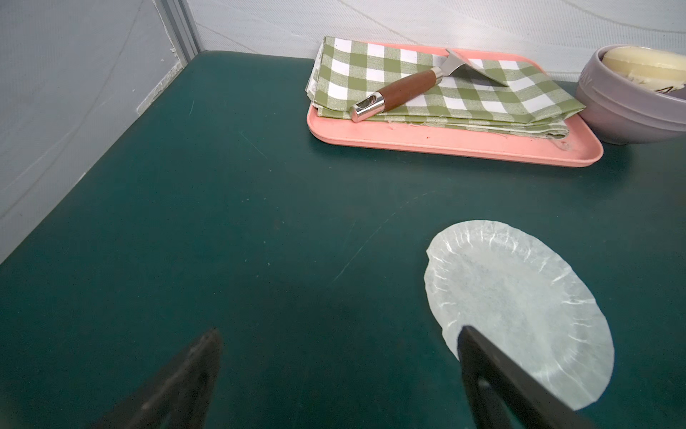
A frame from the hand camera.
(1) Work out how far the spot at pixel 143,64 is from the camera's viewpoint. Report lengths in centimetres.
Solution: 33.1 centimetres.
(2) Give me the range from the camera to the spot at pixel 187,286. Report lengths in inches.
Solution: 6.8 inches.
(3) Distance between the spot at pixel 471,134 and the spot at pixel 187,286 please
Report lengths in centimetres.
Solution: 30.1 centimetres.
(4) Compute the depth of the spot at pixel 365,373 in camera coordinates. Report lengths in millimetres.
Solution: 143 millimetres.
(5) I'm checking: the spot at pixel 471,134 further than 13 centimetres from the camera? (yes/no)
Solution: Yes.
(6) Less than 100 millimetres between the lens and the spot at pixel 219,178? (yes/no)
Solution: No.
